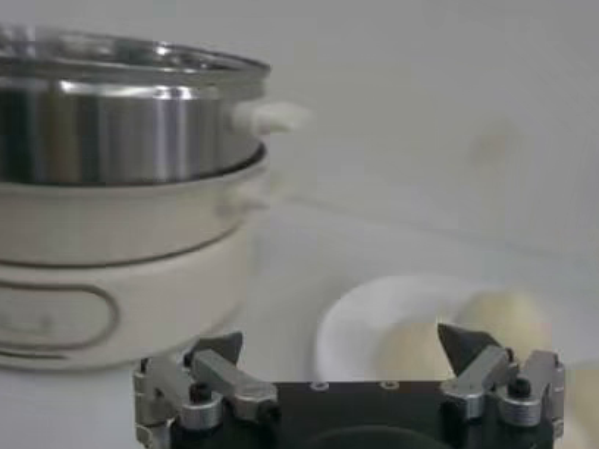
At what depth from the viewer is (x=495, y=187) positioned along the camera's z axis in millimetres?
647

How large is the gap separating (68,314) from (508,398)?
0.256 m

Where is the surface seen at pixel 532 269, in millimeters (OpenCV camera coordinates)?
(323, 62, 655)

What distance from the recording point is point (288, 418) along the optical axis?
5.69 inches

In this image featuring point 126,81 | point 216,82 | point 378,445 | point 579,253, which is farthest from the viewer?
point 579,253

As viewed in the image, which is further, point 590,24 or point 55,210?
point 590,24

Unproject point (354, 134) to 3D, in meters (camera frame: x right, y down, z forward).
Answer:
(0.078, -0.127, 0.683)

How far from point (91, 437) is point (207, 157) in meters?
0.186

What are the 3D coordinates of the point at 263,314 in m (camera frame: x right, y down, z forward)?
(-0.032, 0.082, 0.444)

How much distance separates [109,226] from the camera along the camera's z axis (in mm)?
286

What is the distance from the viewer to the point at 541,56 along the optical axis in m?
0.587

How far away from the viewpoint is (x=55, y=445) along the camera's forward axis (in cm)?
28.9

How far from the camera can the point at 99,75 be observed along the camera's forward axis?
0.255 metres

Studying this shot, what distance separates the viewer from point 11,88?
0.803 ft

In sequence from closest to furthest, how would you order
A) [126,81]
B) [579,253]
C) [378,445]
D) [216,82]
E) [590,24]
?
[378,445], [126,81], [216,82], [590,24], [579,253]

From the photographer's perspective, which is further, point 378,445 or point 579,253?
point 579,253

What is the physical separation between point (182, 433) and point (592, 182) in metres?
0.637

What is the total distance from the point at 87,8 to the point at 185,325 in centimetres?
62.6

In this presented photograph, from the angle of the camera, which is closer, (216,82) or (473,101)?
(216,82)

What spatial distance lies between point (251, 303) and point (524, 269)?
40.5cm

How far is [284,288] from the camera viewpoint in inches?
19.76

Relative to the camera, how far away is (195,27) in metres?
0.717

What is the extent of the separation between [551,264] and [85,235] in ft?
1.990
